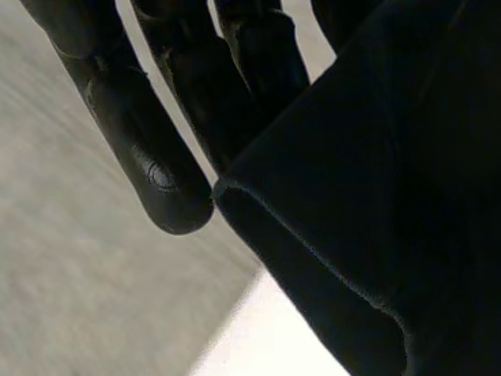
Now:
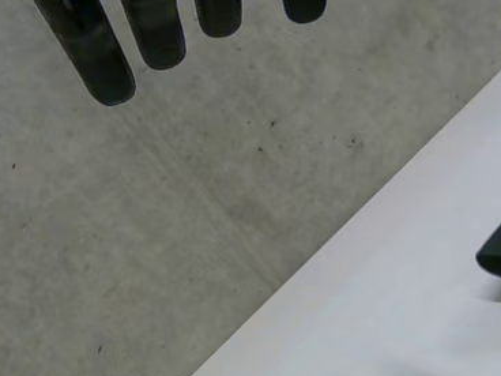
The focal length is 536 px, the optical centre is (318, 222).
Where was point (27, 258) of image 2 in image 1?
out of view
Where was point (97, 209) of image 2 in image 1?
[42, 224]
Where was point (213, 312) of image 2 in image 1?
[193, 313]
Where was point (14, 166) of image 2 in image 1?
out of view
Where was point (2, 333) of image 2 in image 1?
out of view
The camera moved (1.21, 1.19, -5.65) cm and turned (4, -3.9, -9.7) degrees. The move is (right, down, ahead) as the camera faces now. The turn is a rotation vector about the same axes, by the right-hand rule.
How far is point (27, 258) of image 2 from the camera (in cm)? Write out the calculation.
Match in image 1: out of view, so can't triangulate
Depth by eye: about 59.6 cm
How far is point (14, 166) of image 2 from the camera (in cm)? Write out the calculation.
Match in image 1: out of view, so can't triangulate
Depth by eye: about 59.3 cm
